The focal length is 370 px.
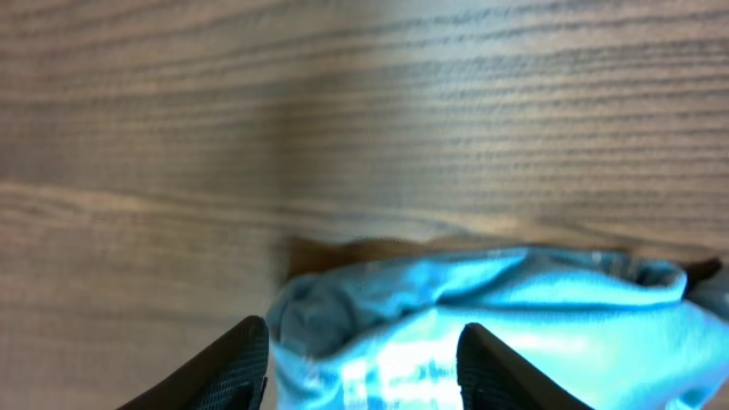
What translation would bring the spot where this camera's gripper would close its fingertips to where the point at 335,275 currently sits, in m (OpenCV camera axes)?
(-0.015, 0.002, 0.098)

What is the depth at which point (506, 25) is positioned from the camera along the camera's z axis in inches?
6.26

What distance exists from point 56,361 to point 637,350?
0.332m

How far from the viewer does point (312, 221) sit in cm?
19.0

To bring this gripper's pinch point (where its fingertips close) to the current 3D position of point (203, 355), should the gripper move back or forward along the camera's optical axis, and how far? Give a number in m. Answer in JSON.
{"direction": "back", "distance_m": 0.025}

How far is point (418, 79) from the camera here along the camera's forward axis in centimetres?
16.7

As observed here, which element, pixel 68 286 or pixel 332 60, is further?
pixel 68 286

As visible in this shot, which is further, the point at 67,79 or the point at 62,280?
the point at 62,280

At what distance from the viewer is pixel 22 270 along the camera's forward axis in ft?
0.663

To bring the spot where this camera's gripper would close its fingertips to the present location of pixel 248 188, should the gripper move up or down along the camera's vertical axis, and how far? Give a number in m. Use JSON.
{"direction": "up", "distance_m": 0.043}

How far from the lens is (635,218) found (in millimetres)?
188

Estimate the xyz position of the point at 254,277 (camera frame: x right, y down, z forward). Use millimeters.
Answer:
(-61, 39, 202)

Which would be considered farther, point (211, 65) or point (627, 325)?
point (627, 325)

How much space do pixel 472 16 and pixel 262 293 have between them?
0.566ft

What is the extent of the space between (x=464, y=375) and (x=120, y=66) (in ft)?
0.616

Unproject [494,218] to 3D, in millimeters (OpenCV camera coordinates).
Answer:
(66, 6, 189)

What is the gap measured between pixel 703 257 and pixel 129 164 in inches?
11.83

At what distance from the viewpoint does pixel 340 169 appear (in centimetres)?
18.1

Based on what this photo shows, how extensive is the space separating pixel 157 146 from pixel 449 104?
0.141 meters

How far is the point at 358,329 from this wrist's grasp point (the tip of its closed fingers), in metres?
0.094

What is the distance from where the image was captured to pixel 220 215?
7.48 inches

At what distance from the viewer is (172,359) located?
22.2 cm

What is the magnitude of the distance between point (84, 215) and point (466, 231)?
0.198 m

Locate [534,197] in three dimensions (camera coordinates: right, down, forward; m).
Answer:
(0.085, -0.004, 0.185)

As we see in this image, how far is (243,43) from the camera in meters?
0.163
